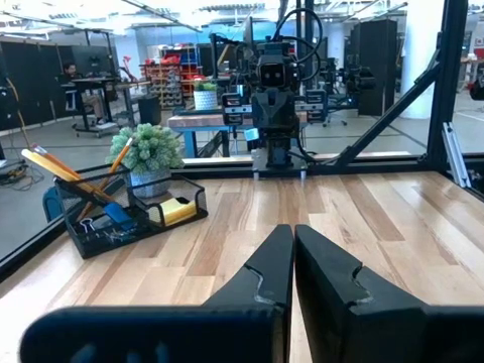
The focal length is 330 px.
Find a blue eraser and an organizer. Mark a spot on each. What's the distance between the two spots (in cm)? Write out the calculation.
Blue eraser: at (115, 211), depth ≈ 52.1 cm
Organizer: at (110, 233), depth ≈ 49.5 cm
Offset across the image ≈ 3.2 cm
Depth offset = 52.1 − 49.5 = 2.6 cm
Distance = √(offset across the image² + depth offset²) = √(3.2² + 2.6²) = 4.1 cm
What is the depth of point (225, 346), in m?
0.04
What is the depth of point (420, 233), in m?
0.49
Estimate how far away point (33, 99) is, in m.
4.28
